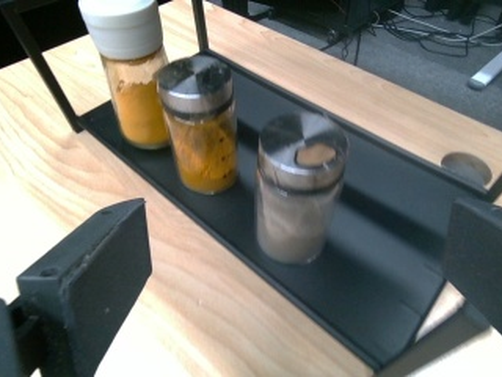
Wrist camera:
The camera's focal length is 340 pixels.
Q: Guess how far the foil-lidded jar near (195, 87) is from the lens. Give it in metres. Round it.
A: Its depth is about 0.25 m.
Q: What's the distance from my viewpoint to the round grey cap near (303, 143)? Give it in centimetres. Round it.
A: Looks like 21 cm.
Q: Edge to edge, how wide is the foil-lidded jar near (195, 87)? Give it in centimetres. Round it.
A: Just about 5 cm.
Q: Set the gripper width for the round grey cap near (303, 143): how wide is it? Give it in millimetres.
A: I'd estimate 54 mm.
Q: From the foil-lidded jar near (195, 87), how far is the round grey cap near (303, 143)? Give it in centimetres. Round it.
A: It comes to 10 cm.
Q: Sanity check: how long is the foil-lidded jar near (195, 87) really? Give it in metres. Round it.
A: 0.12 m end to end.
